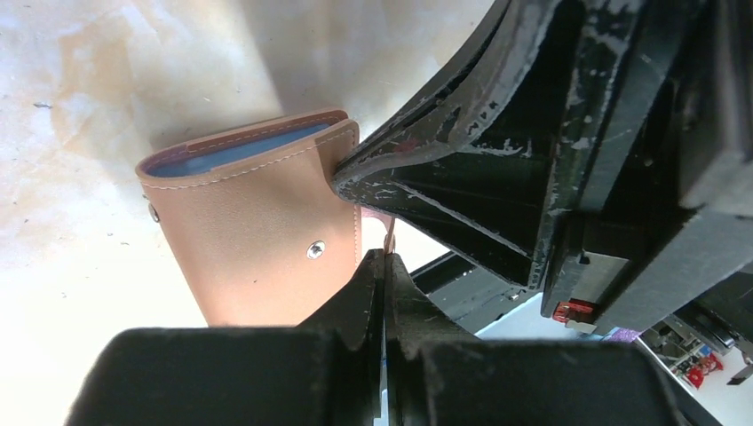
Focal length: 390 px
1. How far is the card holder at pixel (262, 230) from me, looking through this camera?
140 mm
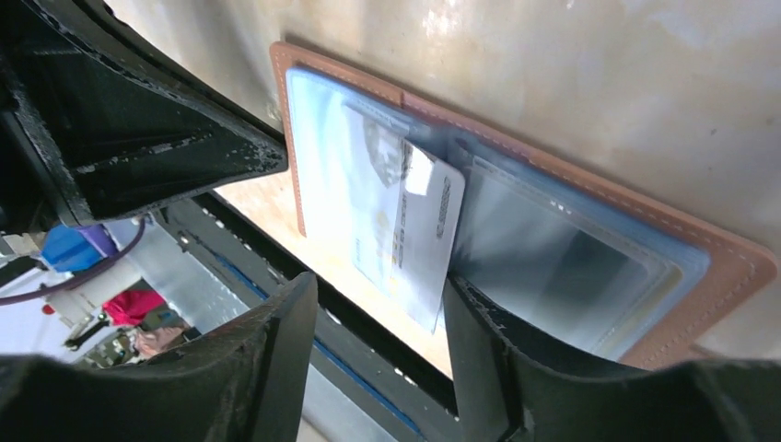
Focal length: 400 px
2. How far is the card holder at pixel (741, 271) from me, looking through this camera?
91 mm
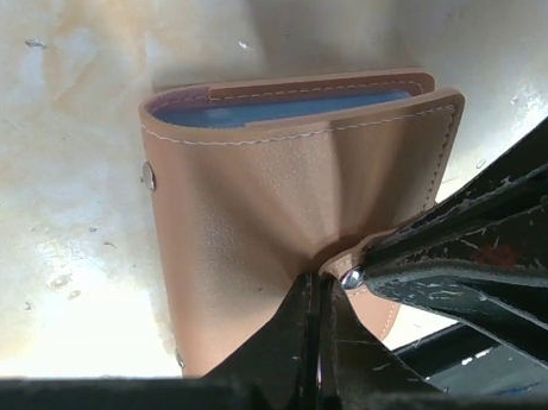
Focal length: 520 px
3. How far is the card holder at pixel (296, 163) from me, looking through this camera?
116 mm
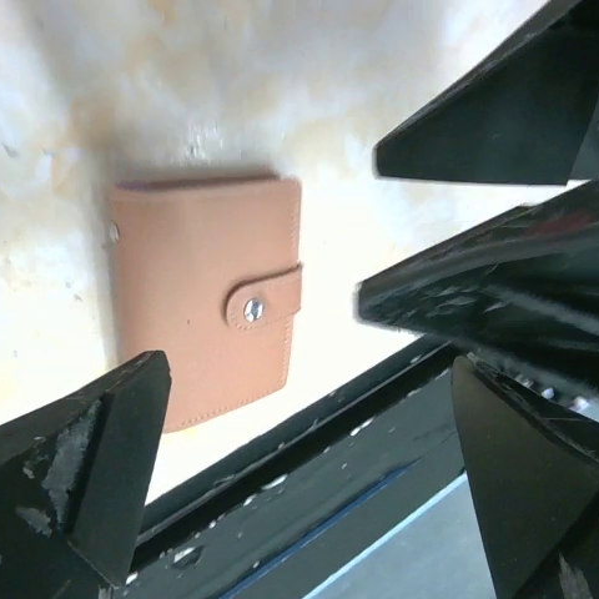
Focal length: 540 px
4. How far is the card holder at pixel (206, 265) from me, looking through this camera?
210 mm
